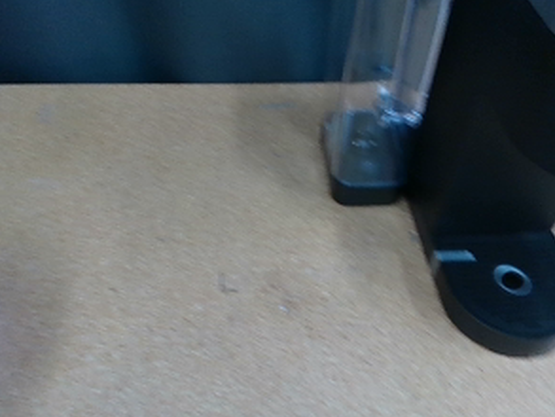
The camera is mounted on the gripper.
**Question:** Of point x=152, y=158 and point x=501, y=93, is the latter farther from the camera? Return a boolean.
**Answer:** false

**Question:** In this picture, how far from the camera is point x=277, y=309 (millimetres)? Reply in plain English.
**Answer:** Approximately 511 mm.

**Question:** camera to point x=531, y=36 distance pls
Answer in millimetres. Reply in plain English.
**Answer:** It's 339 mm away.

